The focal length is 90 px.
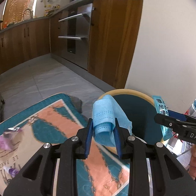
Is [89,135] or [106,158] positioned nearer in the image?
[89,135]

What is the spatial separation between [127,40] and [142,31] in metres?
0.166

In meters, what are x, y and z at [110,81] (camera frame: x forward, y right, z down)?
(0.640, 0.085, -0.119)

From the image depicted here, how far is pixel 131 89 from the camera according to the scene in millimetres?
414

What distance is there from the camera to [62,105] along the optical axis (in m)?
0.299

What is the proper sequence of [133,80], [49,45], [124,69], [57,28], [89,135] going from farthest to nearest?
[49,45] > [57,28] > [124,69] > [133,80] > [89,135]

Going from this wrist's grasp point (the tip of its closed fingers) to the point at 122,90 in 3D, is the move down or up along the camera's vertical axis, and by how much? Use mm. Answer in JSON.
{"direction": "up", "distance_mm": 66}

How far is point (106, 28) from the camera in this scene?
45.3cm

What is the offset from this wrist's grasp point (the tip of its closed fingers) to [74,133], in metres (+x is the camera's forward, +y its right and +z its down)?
(0.103, -0.070, 0.059)

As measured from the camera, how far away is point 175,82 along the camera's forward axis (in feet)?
0.800

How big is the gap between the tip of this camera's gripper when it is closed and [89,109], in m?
0.484

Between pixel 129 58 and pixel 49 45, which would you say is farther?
pixel 49 45

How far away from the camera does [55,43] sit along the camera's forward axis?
1.064m

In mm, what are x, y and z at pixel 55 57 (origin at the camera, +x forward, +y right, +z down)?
(1267, -693, -642)

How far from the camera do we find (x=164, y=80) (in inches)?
10.87

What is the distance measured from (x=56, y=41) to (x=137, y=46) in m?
1.193

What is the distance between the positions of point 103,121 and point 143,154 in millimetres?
57

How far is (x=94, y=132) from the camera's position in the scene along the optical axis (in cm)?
10.4

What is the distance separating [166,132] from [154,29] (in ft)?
1.078

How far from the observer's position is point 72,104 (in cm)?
32.0

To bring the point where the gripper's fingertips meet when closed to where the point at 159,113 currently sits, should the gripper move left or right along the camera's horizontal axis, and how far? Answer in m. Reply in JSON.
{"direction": "right", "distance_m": 0.102}

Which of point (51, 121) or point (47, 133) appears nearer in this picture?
point (47, 133)

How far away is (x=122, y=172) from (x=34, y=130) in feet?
0.871

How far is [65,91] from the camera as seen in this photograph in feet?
2.385

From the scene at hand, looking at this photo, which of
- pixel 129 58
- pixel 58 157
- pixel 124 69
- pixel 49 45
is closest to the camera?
pixel 58 157

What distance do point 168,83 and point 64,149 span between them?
1.201 ft

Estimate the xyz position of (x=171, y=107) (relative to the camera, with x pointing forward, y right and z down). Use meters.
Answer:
(0.290, 0.297, 0.038)
